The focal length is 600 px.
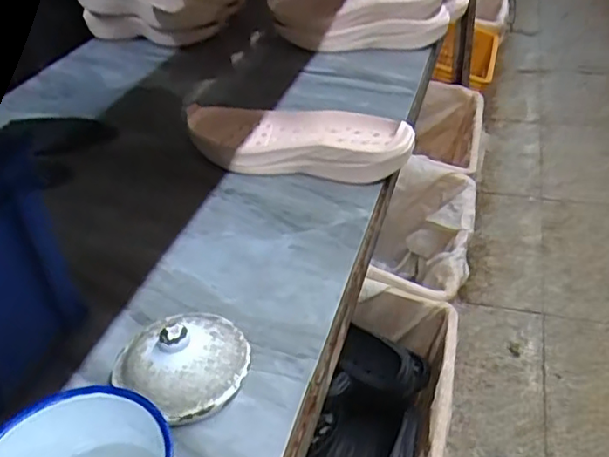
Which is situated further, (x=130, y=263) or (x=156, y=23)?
(x=156, y=23)

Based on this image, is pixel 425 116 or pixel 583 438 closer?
pixel 583 438

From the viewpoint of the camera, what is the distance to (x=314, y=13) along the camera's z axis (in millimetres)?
1037

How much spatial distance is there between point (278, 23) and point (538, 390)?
3.743ft

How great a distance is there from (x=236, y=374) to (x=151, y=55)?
805 millimetres

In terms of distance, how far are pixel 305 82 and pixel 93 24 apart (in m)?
0.516

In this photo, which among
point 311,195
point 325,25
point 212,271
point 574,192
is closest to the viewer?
point 212,271

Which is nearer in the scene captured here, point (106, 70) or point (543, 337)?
point (106, 70)

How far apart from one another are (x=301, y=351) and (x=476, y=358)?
132.0 cm

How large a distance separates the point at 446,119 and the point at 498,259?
51.5cm

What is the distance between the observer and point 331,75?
930 millimetres

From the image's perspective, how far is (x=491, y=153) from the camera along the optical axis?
2.493 meters

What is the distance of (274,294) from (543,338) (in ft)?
4.595

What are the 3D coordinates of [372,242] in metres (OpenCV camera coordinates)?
(0.072, 0.014, 0.636)

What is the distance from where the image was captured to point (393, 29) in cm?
95.9

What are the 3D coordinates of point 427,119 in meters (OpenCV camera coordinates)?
(0.379, -0.333, 1.844)

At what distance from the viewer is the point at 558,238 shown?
2082 millimetres

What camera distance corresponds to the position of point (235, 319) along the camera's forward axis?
51.6cm

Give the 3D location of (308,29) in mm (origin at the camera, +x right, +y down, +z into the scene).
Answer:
(7, -354, 1067)

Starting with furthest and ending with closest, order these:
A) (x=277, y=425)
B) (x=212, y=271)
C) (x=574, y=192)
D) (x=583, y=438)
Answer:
(x=574, y=192) > (x=583, y=438) > (x=212, y=271) > (x=277, y=425)

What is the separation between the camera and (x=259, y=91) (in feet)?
3.576

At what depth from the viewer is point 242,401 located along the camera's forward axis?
446 millimetres

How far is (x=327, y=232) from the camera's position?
609mm
